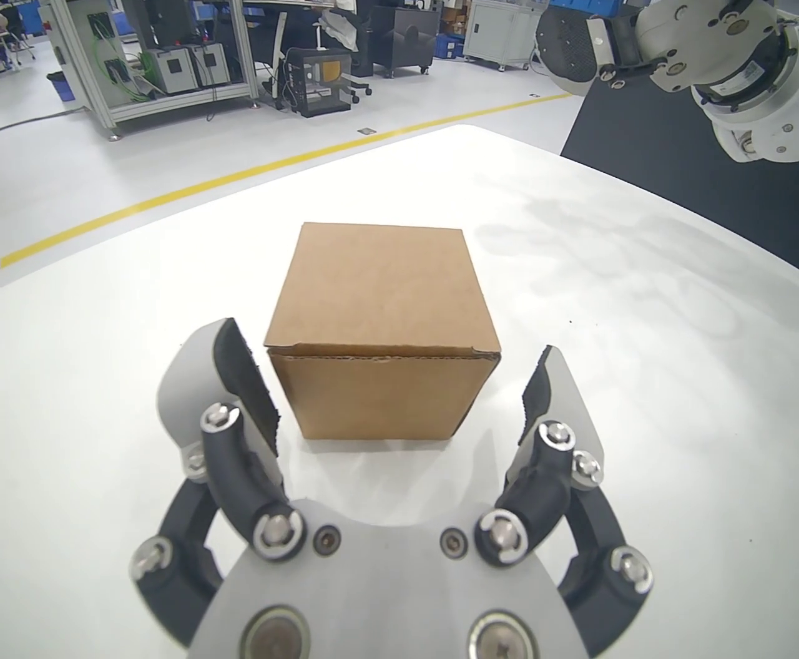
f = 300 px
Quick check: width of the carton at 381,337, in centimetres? about 7.8 cm
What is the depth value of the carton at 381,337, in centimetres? about 10.0 cm
